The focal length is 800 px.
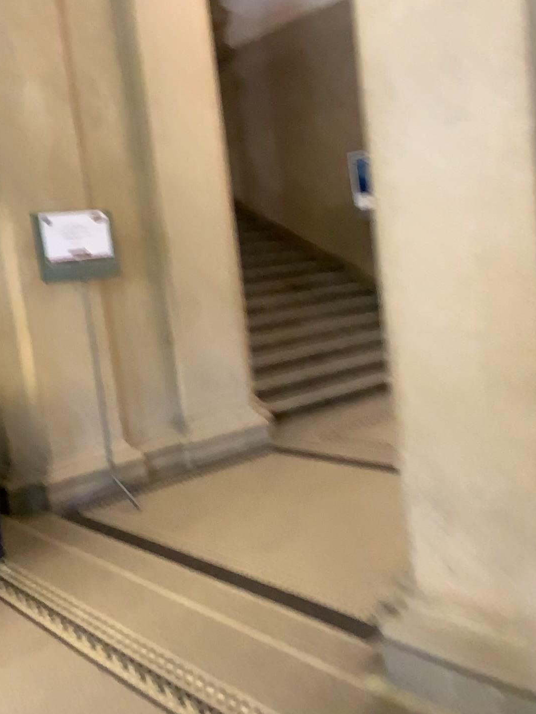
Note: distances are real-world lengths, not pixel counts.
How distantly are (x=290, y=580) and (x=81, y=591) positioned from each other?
984 millimetres

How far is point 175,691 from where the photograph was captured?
106 inches

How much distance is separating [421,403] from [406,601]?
25.9 inches

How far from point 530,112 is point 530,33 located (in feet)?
0.59

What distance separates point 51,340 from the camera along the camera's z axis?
498cm

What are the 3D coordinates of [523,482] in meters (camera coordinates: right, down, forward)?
(0.68, 0.34, 2.15)

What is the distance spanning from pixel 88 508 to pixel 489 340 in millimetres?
3395

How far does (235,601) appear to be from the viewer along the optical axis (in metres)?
3.36

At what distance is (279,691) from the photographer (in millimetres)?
2608

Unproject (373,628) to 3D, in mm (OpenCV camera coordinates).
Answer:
(394, 1015, 2978)

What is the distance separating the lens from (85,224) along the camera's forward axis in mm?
4801

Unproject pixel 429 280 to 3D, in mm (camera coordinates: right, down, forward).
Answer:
(455, -215, 2270)

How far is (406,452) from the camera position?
2.44m

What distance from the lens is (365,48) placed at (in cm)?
232

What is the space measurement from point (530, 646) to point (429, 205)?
124 centimetres

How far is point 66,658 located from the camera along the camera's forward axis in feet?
9.98

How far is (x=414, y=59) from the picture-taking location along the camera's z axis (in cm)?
219
